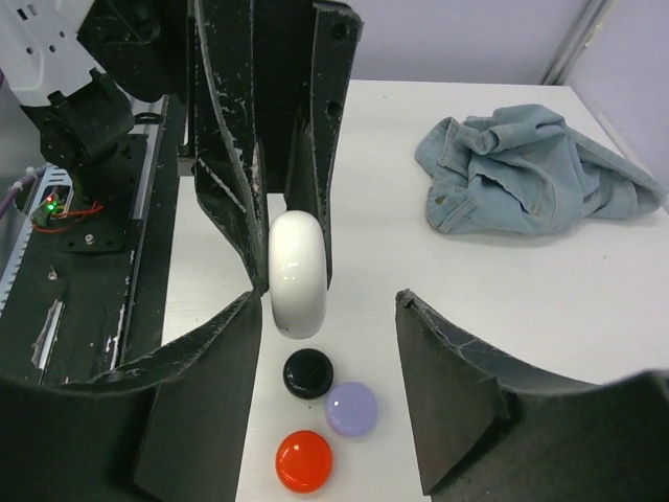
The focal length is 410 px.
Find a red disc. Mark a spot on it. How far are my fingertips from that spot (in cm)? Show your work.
Where the fingertips would meet: at (329, 298), depth ≈ 14.9 cm
Red disc: at (303, 454), depth ≈ 34.6 cm
Ahead = object depth − fingertip depth = 34.6 − 14.9 = 19.7 cm
Right of the fingertips ≈ -2.4 cm
Down from the fingertips ≈ 15.5 cm
Total distance = √(ahead² + right² + down²) = √(19.7² + (-2.4)² + 15.5²) = 25.2 cm
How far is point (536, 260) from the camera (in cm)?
51.9
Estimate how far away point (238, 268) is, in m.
0.467
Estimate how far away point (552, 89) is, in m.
0.764
